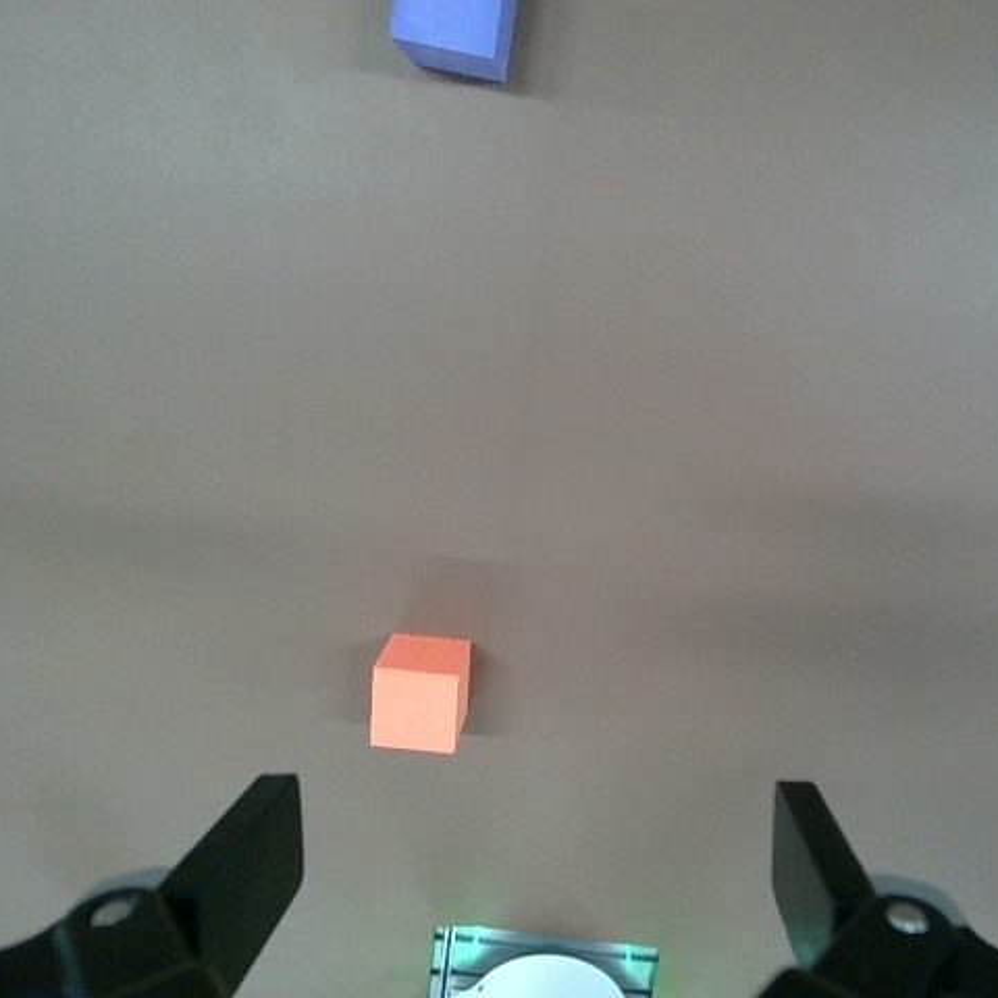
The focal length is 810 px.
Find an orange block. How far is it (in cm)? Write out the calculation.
Pixel: (418, 674)
Edge pixels: (414, 750), (424, 636)
Span in pixels = sqrt((424 - 414)^2 + (750 - 636)^2) = 114 px
Real span ≈ 8.1 cm
Distance = focal length * real span / span in pixels = 810 * 8.1 / 114 = 57.6 cm
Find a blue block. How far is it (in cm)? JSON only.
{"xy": [456, 36], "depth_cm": 45.1}
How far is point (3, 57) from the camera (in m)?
0.505
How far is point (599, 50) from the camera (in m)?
0.508
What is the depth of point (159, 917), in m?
0.107
